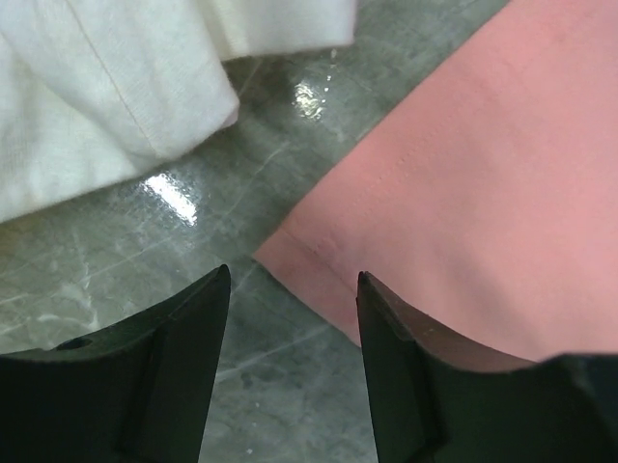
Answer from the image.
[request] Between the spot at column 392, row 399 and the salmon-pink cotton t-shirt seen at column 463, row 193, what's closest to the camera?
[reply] It looks like the spot at column 392, row 399 is nearer.
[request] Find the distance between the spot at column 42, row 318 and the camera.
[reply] About 15.7 cm.
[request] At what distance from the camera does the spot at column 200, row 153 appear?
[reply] Roughly 14.8 cm.
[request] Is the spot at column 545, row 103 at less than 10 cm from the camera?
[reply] nope
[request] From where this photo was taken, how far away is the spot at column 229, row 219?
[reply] Close to 15.5 cm.
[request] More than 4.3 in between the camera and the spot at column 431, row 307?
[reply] yep
